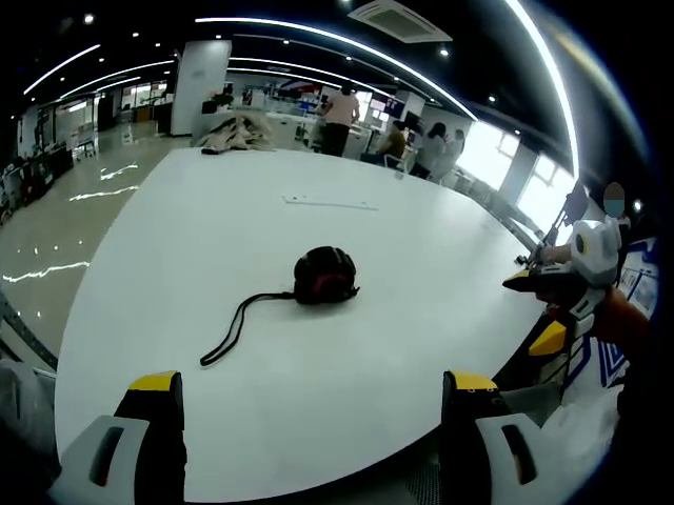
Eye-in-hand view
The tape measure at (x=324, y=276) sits 298 millimeters from the camera.
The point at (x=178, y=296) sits 283 millimeters from the camera.
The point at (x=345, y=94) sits 2283 millimeters from the camera.
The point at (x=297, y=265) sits 319 millimeters from the camera.
